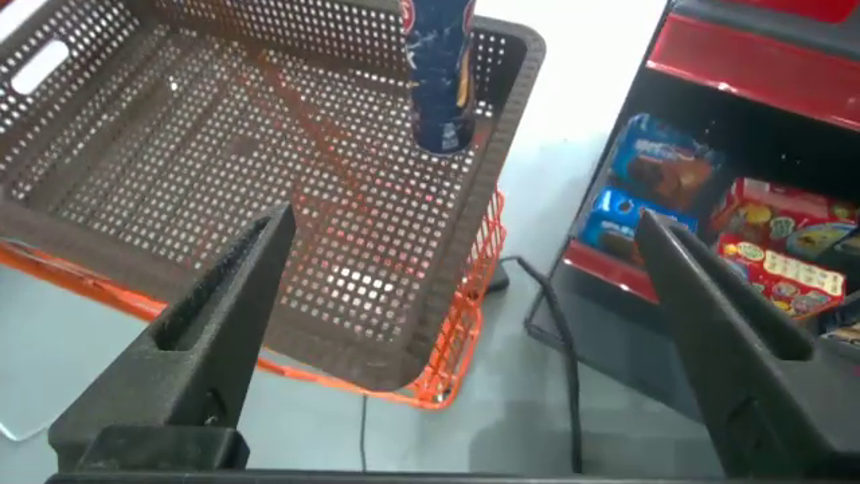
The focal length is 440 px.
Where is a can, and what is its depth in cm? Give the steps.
Position in the image: (441, 73)
Opposite edges: (411, 77), (470, 77)
Size in the image = 470 - 411 = 59 px
True size ≈ 4.8 cm
Distance = focal length × true size / size in the image = 440 × 4.8 / 59 = 35.8 cm
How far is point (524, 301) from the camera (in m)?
1.096
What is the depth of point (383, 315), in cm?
38.0
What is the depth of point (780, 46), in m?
0.330
